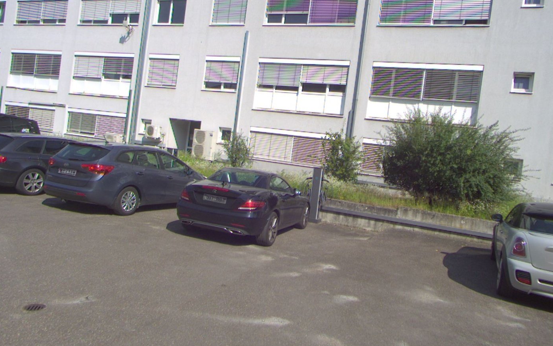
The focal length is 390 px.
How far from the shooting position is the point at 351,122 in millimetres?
16230

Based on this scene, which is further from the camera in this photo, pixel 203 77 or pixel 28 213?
pixel 203 77

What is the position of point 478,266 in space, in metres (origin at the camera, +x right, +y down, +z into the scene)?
(3.91, 1.73, 7.40)

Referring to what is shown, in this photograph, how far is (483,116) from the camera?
1439cm

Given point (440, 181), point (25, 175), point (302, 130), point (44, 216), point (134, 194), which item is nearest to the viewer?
point (44, 216)

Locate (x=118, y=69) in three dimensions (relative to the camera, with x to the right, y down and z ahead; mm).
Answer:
(-8718, -5519, 21923)

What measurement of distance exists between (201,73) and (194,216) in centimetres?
1350

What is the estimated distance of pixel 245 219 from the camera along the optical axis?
6.63 metres

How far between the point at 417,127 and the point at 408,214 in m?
2.61

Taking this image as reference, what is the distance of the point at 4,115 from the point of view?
24.6m

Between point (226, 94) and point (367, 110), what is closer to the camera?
point (367, 110)

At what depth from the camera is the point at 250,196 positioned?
267 inches

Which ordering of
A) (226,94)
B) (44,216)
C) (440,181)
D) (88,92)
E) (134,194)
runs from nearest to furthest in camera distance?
1. (44,216)
2. (134,194)
3. (440,181)
4. (226,94)
5. (88,92)

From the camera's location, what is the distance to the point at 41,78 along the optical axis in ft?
77.4

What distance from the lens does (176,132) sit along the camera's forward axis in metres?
20.4

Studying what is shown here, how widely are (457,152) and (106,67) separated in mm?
18928

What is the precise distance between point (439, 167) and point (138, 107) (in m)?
15.6

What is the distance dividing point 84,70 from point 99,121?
3.01 metres

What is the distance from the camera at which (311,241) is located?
8254 millimetres

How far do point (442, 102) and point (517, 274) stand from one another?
11051 mm

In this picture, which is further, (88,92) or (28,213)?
(88,92)

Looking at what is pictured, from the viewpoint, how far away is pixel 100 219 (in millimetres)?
7908

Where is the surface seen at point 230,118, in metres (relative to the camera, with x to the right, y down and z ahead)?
(-2.12, -2.47, 18.48)
